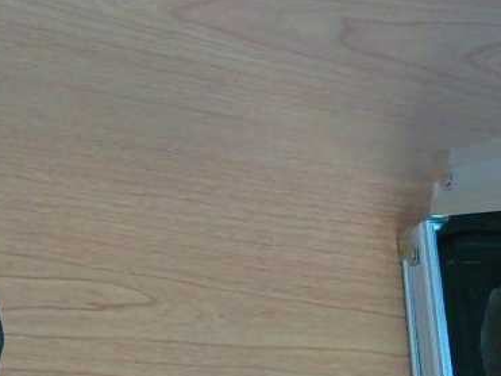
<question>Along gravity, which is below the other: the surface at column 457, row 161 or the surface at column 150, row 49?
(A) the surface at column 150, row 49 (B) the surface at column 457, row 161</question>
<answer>(A) the surface at column 150, row 49</answer>
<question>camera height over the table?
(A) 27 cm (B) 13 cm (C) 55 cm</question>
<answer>(A) 27 cm</answer>
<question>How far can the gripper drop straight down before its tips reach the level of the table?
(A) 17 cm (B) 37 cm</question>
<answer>(A) 17 cm</answer>
